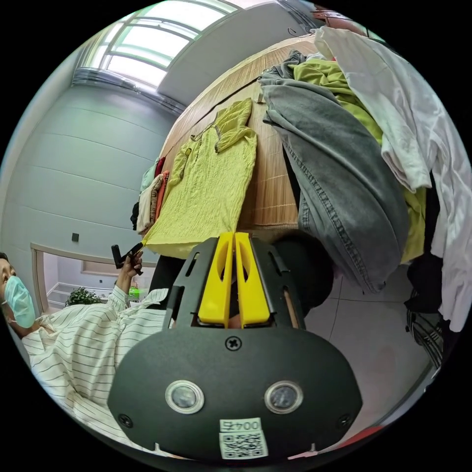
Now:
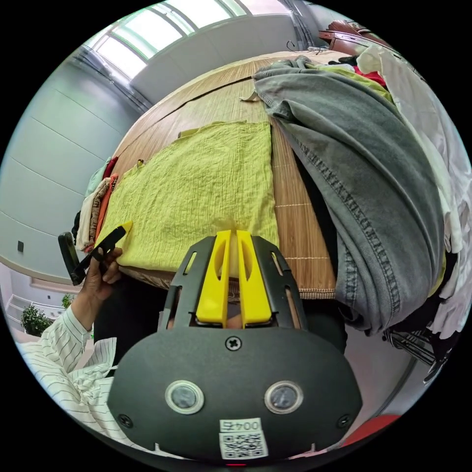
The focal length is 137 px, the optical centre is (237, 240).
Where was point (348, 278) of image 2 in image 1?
[305, 216]
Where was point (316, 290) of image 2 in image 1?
[288, 226]
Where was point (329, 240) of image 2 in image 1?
[297, 195]
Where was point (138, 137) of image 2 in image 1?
[181, 139]
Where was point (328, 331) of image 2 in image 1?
[300, 257]
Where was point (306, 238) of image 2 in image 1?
[284, 196]
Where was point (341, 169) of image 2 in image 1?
[297, 151]
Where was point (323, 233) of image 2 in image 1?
[294, 192]
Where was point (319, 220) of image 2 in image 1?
[292, 184]
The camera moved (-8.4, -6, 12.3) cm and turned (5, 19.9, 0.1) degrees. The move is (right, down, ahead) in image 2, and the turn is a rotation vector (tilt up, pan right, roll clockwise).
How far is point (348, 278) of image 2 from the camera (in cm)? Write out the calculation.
In image 1: (305, 216)
Lens distortion: too large to triangulate
Estimated depth ≈ 11.3 cm
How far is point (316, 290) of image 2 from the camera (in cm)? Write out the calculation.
In image 1: (288, 226)
Lens distortion: too large to triangulate
Estimated depth ≈ 13.5 cm
